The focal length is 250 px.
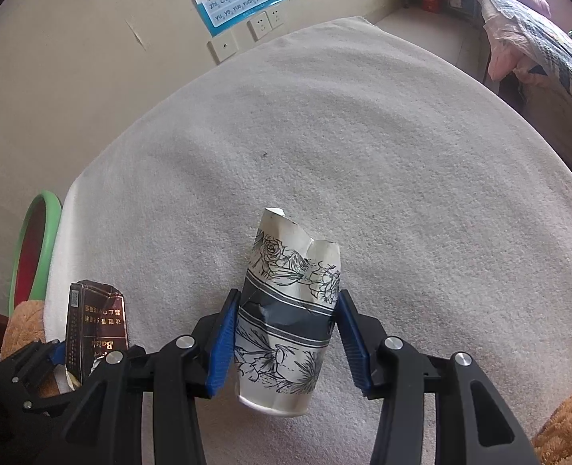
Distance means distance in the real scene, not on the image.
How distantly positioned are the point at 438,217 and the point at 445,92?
0.517 feet

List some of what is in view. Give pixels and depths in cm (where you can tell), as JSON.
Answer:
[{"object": "pack", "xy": [96, 326], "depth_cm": 13.4}, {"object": "basin", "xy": [36, 242]}]

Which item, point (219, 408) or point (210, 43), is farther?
point (210, 43)

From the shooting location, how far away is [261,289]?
108 mm

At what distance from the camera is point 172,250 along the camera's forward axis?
0.182 meters

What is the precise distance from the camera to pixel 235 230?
6.88 inches

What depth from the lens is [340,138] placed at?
0.611 feet

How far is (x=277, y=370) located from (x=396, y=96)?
0.242 m

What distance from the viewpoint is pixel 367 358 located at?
0.237ft

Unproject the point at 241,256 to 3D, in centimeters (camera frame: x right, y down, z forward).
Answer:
(-3.0, 1.6, 16.5)

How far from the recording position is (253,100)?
235 millimetres

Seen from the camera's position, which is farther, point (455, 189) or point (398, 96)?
point (398, 96)

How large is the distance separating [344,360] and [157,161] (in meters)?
0.256

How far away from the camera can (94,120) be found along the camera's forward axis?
0.414m

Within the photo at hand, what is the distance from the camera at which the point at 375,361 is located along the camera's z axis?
71 mm

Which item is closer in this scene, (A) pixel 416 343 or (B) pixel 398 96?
(A) pixel 416 343

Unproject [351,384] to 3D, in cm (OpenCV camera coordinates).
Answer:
(3.7, 8.6, 11.7)

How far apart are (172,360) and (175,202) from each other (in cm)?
16.3
